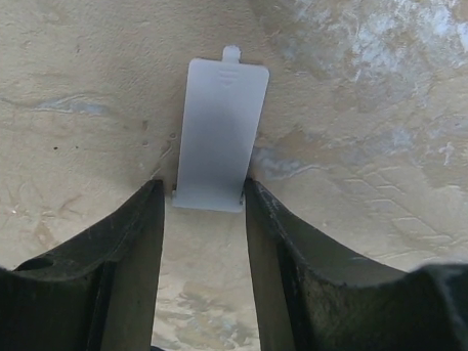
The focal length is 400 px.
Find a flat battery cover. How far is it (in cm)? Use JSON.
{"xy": [220, 129], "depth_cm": 13.4}
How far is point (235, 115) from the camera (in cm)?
13.0
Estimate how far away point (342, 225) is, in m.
0.162
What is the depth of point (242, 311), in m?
0.202
